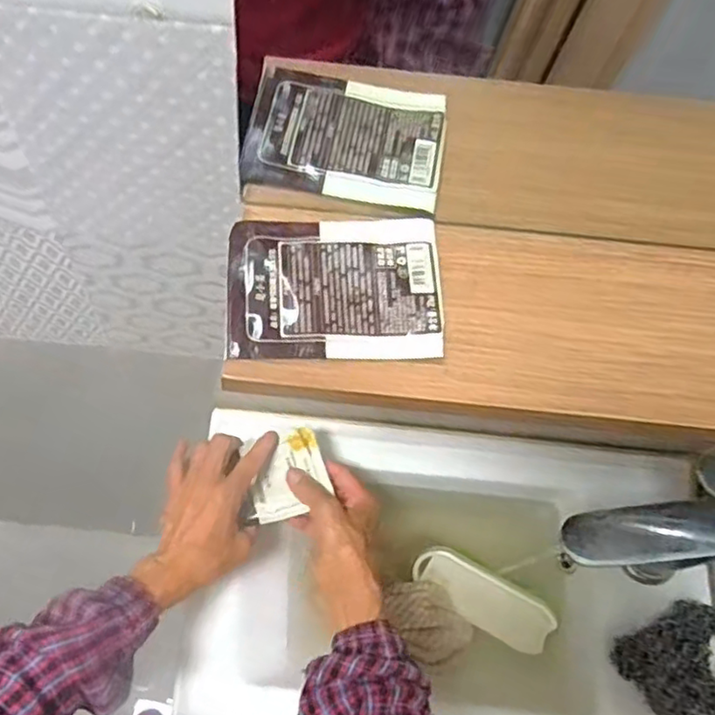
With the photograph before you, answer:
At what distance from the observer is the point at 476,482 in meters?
0.671

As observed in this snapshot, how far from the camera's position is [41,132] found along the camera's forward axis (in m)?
0.325

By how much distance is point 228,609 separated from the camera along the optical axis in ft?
1.778

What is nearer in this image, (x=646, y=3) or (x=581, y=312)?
(x=581, y=312)

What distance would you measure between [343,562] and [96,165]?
12.78 inches

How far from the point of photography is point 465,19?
2.001ft

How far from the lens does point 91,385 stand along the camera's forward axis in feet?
5.082

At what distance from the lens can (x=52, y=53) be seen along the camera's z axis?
28.7cm

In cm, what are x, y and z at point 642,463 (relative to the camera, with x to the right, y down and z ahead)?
(27.1, 10.7, 64.6)

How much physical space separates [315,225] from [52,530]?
4.828 feet

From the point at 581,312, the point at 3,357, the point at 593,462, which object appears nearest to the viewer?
the point at 581,312

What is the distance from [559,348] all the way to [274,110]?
20.2 cm

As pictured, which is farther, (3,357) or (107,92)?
(3,357)

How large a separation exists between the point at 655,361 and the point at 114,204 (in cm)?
30.8

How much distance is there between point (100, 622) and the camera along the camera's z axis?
380mm

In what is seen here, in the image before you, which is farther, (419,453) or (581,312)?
(419,453)

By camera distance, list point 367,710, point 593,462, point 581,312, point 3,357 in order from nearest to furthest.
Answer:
point 581,312
point 367,710
point 593,462
point 3,357

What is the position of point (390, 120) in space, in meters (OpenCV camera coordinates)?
(0.015, -0.129, 0.375)

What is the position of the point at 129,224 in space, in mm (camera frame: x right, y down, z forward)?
(-143, -82, 389)

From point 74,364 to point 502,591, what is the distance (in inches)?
49.83

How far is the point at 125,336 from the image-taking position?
507mm

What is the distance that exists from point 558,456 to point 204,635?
0.391 meters

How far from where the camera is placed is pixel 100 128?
1.057ft
